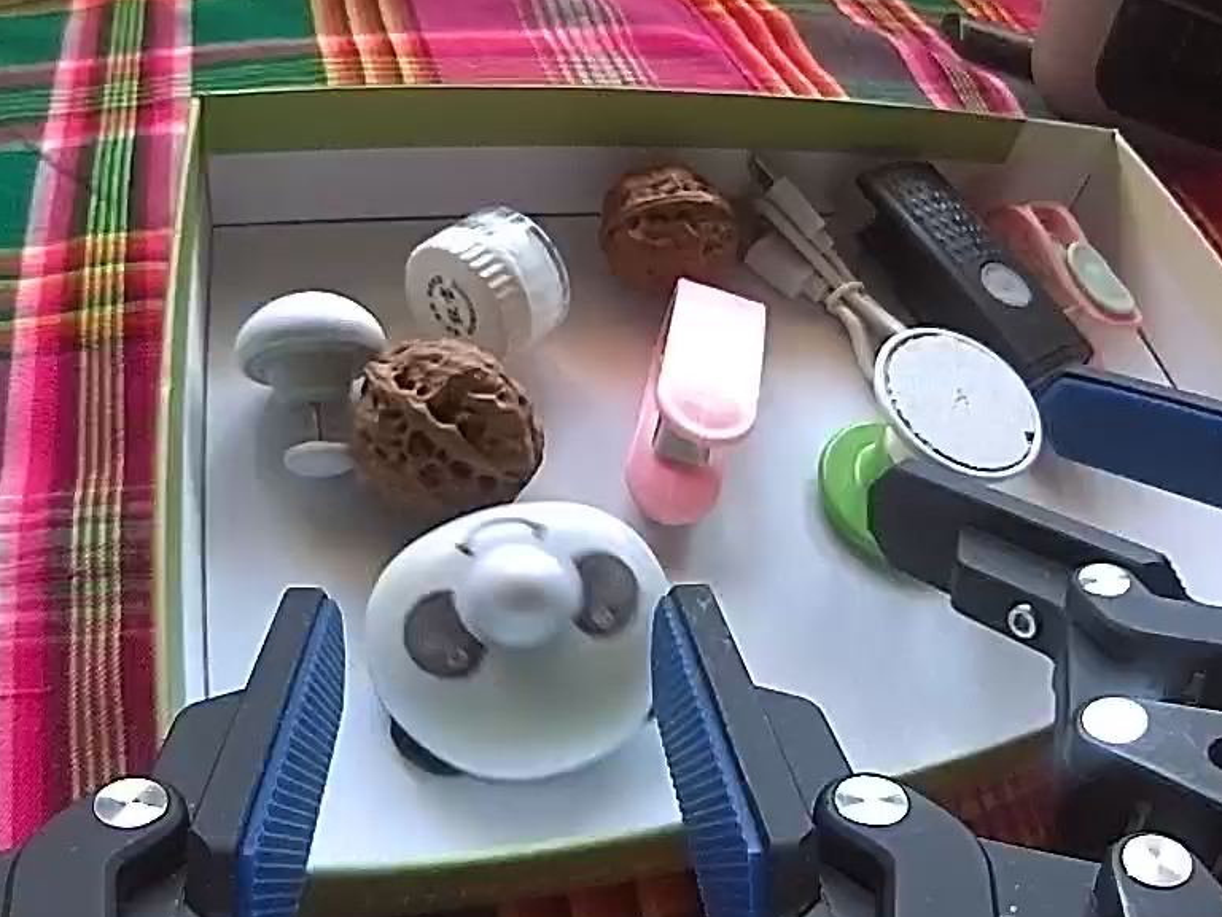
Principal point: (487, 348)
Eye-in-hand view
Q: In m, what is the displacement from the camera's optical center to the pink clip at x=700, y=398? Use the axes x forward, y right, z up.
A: (0.159, 0.034, -0.006)
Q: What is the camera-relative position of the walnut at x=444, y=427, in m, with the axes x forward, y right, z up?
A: (0.150, -0.007, -0.010)
